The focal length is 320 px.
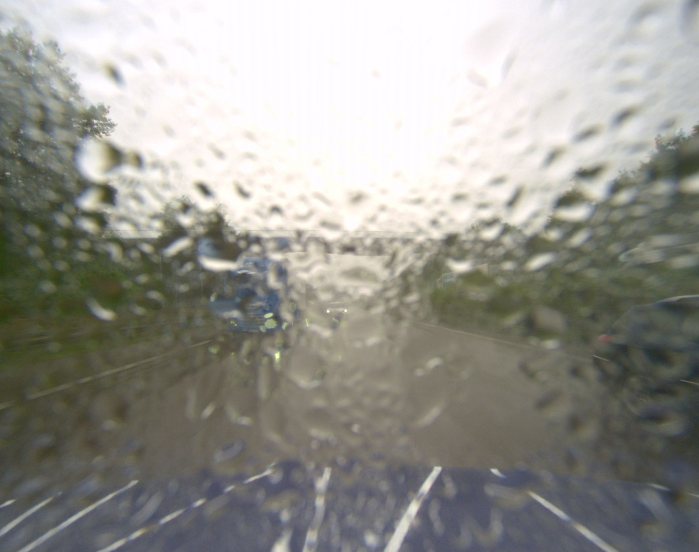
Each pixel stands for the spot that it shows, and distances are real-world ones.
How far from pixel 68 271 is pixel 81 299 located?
20.3 ft

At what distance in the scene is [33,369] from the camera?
8679 mm

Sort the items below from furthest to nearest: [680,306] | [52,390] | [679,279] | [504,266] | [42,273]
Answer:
[504,266]
[42,273]
[679,279]
[680,306]
[52,390]

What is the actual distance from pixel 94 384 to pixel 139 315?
17.9 m

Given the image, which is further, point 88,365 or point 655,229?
point 655,229

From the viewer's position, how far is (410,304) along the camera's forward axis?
104 ft

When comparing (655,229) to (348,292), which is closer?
(348,292)

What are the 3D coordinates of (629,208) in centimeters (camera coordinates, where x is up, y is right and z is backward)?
(683, 2912, -3686)

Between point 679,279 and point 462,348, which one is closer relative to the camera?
point 679,279

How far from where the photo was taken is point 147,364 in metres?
9.06

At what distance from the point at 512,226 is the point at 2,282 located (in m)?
80.1

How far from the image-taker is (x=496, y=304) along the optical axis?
605 inches

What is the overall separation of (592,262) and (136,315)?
49.9m

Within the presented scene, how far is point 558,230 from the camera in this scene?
154 ft

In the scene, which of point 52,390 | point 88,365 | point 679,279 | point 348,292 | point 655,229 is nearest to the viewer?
point 348,292

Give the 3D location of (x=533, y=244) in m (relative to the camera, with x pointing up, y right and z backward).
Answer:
(5.30, 32.36, -60.56)

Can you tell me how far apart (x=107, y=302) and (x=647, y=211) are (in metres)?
48.0

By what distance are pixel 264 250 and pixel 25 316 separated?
30.3 m

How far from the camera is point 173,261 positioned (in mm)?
23573

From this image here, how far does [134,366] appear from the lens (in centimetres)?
876

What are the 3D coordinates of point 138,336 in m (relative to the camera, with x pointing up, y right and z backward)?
(-3.11, -10.91, -15.75)

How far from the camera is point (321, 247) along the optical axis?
48079 millimetres

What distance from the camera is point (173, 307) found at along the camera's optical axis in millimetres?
23322
